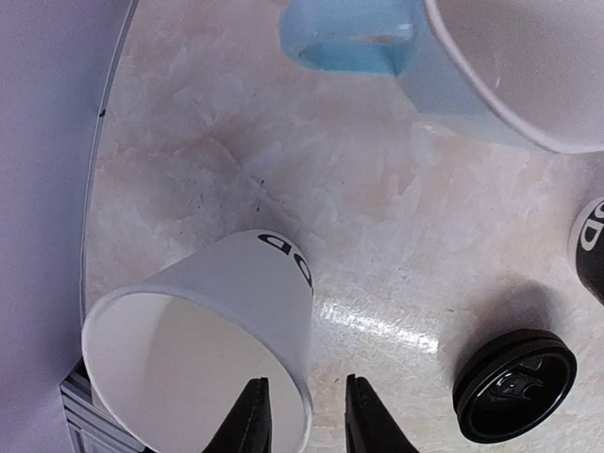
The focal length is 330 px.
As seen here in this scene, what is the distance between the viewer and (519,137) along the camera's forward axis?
62mm

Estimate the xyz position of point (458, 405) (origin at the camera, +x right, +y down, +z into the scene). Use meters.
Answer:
(0.098, 0.113, 0.175)

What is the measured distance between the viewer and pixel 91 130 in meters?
0.225

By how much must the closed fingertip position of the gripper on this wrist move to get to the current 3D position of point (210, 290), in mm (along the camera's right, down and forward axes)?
(-29, -32, 2)

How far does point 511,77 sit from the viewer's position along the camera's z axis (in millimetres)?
147

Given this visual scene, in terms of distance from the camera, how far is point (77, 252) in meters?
0.263

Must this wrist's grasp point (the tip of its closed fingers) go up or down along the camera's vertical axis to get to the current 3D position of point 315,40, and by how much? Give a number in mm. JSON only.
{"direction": "up", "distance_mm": 97}

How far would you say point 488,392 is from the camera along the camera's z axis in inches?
7.28

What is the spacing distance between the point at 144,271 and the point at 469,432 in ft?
0.820

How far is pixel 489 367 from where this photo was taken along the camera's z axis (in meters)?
0.163

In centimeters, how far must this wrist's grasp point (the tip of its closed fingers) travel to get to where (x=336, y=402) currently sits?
15.3

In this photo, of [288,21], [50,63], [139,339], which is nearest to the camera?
[288,21]

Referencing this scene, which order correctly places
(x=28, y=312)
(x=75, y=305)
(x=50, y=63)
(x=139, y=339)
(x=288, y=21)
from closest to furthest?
(x=288, y=21)
(x=139, y=339)
(x=50, y=63)
(x=28, y=312)
(x=75, y=305)

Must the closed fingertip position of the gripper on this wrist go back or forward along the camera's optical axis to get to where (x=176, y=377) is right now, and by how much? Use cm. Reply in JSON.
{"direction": "forward", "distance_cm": 4.5}

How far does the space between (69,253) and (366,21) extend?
0.302 m

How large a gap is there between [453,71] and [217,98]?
147 millimetres

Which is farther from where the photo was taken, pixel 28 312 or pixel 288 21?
pixel 28 312

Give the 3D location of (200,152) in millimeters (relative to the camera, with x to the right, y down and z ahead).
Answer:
(-60, -44, 188)

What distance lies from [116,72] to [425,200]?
0.212 m

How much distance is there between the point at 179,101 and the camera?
181 mm

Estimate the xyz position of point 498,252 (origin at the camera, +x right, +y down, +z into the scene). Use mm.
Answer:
(119, 15, 178)

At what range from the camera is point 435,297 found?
19.1 centimetres

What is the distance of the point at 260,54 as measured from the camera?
169 mm

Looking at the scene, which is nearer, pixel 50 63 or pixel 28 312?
pixel 50 63

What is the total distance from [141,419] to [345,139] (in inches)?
6.69

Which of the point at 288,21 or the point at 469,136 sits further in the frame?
the point at 469,136

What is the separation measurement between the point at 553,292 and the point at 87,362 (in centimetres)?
26.3
